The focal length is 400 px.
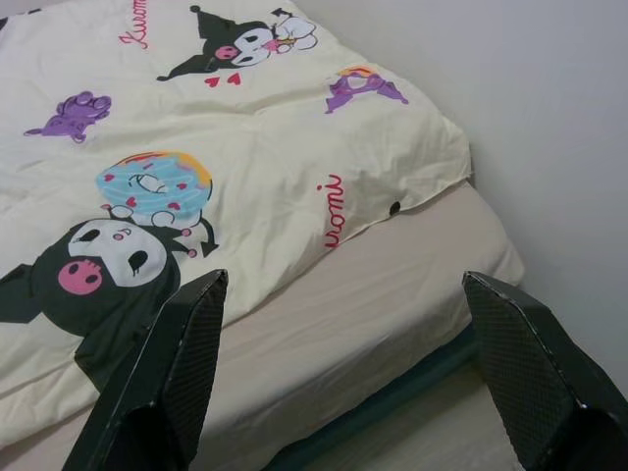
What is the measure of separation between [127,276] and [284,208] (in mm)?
191

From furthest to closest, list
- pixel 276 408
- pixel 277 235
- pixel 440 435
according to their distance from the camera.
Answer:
pixel 440 435 → pixel 277 235 → pixel 276 408

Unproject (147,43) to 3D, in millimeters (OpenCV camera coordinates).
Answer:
(-280, -321, 664)

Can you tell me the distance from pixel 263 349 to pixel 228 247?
0.124 metres

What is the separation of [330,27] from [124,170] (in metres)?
0.535

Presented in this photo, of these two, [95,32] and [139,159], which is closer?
[139,159]

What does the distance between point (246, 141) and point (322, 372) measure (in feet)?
1.029

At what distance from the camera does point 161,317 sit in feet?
0.269

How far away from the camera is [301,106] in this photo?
1.914ft

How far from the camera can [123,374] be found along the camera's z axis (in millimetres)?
70

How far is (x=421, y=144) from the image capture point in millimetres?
565

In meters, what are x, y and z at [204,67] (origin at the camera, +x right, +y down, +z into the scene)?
(-0.177, -0.270, 0.638)

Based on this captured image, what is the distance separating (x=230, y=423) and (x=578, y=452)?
38.0 centimetres

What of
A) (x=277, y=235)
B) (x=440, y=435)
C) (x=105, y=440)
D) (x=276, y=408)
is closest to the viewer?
(x=105, y=440)

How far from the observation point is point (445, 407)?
79.4 centimetres

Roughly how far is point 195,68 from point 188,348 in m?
0.649

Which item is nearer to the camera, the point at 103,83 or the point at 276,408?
the point at 276,408

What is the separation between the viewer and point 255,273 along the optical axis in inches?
18.10

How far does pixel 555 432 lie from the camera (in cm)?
7.1

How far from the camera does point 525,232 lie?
592 mm

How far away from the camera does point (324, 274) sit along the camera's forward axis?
19.17 inches

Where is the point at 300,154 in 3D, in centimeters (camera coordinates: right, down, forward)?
(-1.9, -10.6, 52.6)

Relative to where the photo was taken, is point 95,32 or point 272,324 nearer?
point 272,324
